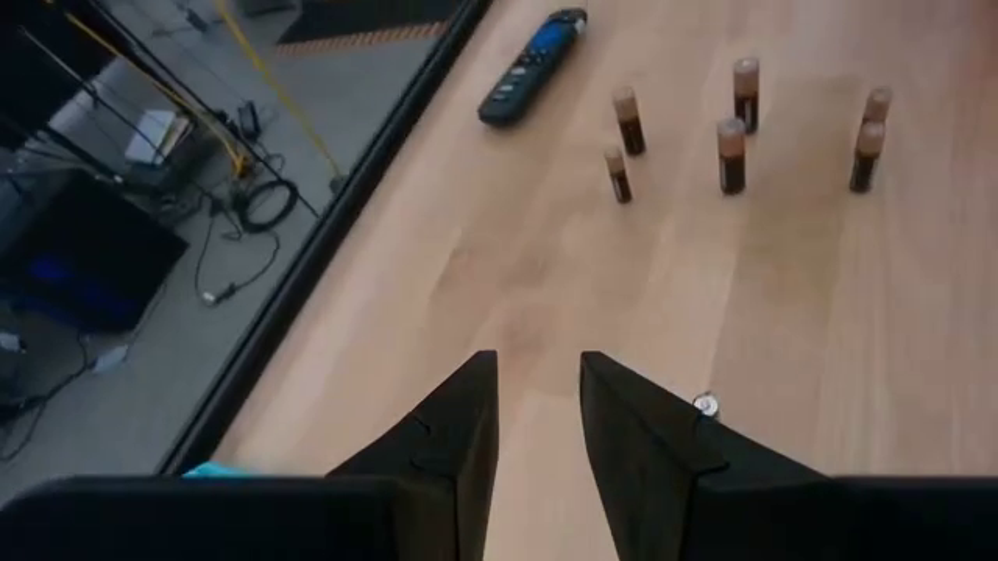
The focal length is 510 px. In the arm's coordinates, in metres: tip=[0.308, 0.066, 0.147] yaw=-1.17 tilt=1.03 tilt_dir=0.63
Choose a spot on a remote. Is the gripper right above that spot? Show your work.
Remote: at (530, 45)
Where the gripper would land: (651, 520)
Error right in the picture ≈ -0.032 m
Error up in the picture ≈ 0.374 m
Picture right, in the arm's axes = (cos(yaw), sin(yaw)) = (cos(-1.17), sin(-1.17)) = (0.390, -0.921)
Picture up, in the arm's axes = (-sin(yaw), cos(yaw)) = (0.921, 0.390)
Move = error right · picture right + error up · picture up = -0.032 · (0.390, -0.921) + 0.374 · (0.921, 0.390) = (0.332, 0.175) m
New position = tip + move = (0.308, 0.066) + (0.332, 0.175) = (0.640, 0.241) m
Length of the move = √(0.332² + 0.175²) = 0.375 m
Lined up (within 0.02 m)? 0.375 ≥ 0.02, so no
